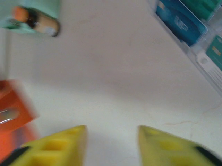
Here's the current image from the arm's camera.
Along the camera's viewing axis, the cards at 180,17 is 17.0 cm out.
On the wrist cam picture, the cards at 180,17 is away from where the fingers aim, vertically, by 6.9 cm up.
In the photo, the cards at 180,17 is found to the right of the gripper.
